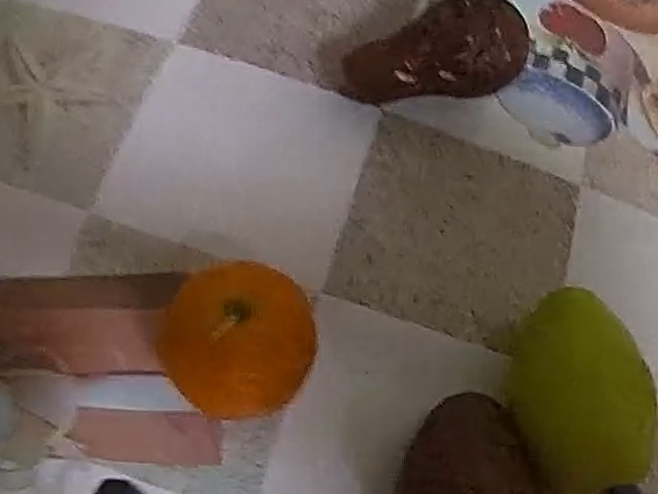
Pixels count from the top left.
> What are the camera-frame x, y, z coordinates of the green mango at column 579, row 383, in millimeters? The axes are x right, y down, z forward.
(49, 20, 157)
